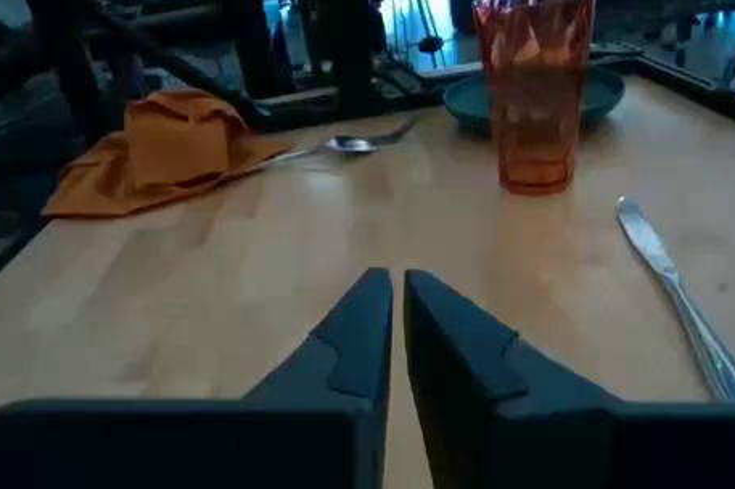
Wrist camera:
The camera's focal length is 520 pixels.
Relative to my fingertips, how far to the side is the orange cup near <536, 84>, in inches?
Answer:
About 5.6 inches to the right.
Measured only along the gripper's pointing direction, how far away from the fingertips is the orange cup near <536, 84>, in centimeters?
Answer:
32.4 centimeters from the fingertips.
